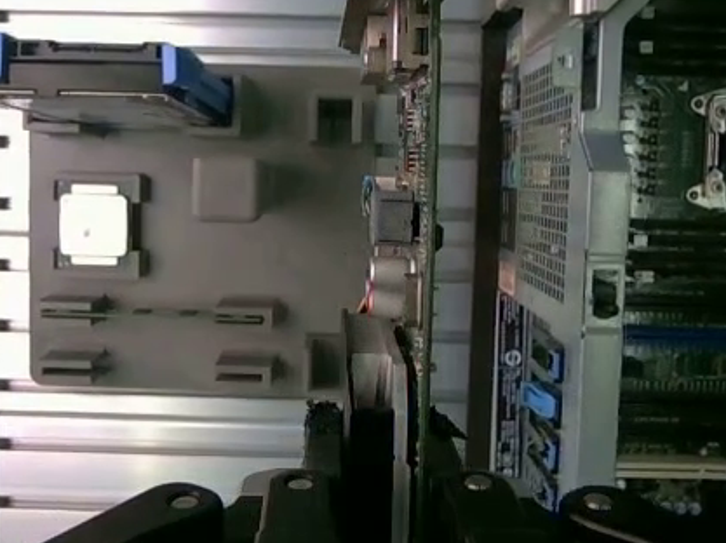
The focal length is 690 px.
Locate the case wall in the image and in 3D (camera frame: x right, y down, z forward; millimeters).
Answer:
[556, 145], at (90, -59, 318)

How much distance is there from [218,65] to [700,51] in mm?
292

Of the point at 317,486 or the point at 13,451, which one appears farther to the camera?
the point at 13,451

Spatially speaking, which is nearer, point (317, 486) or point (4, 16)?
point (317, 486)

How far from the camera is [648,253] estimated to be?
1.394 ft

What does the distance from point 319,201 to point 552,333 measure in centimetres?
17.8

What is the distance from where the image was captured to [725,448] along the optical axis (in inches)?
17.53

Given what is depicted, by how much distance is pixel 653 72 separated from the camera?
0.412 metres

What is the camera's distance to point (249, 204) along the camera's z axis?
0.963ft

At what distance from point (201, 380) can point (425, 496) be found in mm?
341

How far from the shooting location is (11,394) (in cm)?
45.4

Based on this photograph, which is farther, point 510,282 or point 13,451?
point 13,451

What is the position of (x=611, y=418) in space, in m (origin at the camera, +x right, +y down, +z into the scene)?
(0.101, 0.059, 0.284)

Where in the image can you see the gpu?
[404,145]

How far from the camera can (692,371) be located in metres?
0.439

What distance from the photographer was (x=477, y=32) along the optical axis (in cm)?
42.8

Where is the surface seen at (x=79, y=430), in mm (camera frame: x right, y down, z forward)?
(-189, 106, 457)

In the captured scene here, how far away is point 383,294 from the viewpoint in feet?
0.486

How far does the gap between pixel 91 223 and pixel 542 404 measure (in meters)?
0.282
